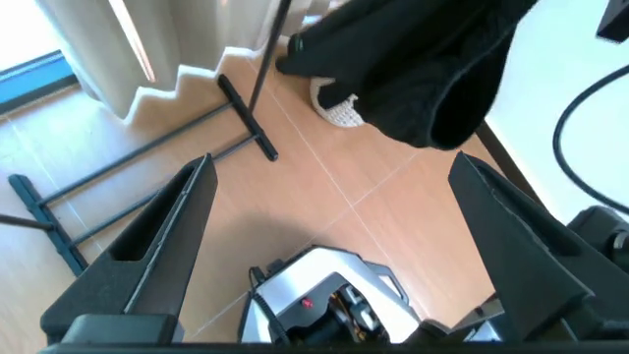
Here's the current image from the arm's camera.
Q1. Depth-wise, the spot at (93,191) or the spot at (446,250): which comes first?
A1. The spot at (93,191).

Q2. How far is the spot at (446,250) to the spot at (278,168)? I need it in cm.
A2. Around 81 centimeters.

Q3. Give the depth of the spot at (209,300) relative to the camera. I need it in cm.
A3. Around 109 centimeters.

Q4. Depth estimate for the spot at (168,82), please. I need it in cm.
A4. Around 110 centimeters.

